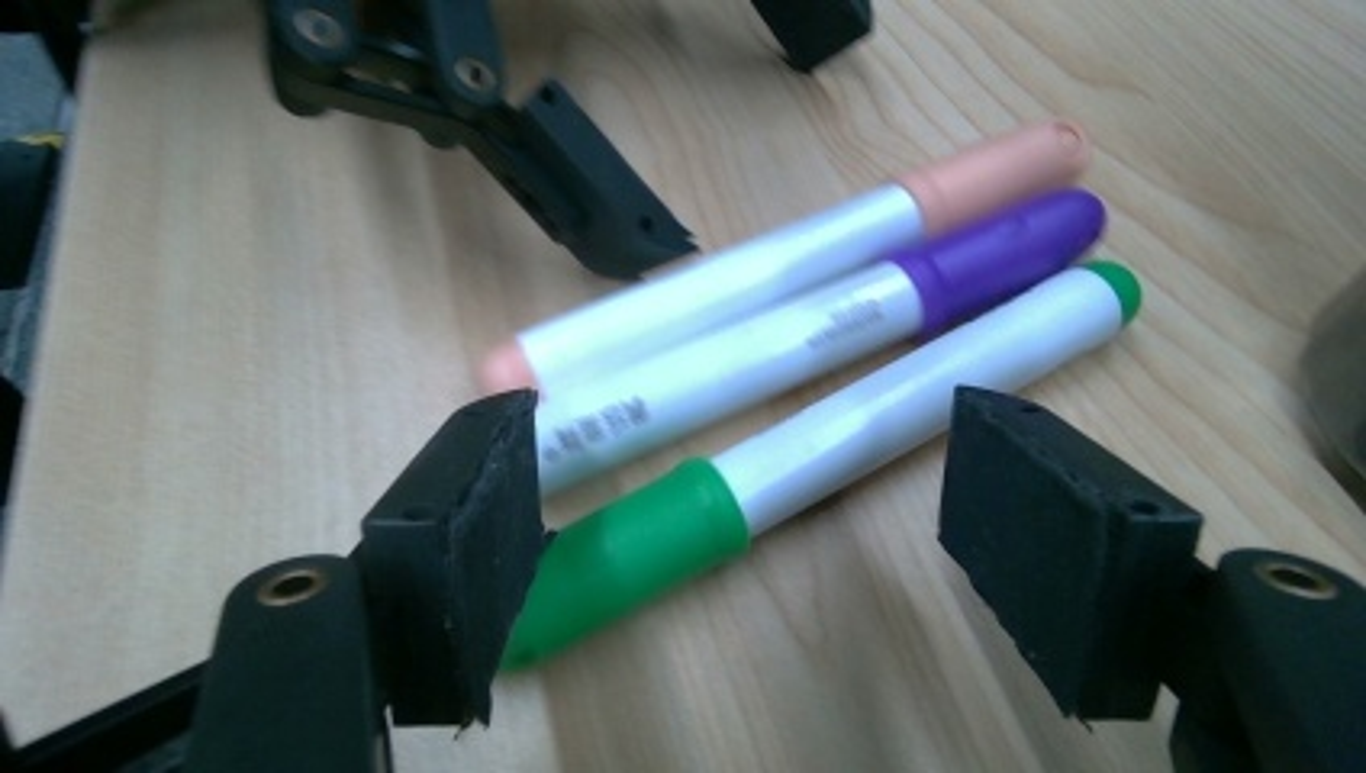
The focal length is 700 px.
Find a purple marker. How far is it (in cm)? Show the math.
Pixel: (903, 297)
Edge pixels: (801, 298), (831, 369)
Size in the image = √((831 - 801)² + (369 - 298)²) = 77 px
Actual size ≈ 1.4 cm
Distance = focal length × actual size / size in the image = 700 × 1.4 / 77 = 12.7 cm
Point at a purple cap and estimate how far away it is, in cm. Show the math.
Pixel: (1003, 252)
Edge pixels: (990, 220), (1020, 291)
Size in the image = √((1020 - 990)² + (291 - 220)²) = 77 px
Actual size ≈ 1.5 cm
Distance = focal length × actual size / size in the image = 700 × 1.5 / 77 = 13.6 cm
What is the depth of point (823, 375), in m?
0.13
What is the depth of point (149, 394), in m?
0.14
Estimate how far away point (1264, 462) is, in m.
0.12
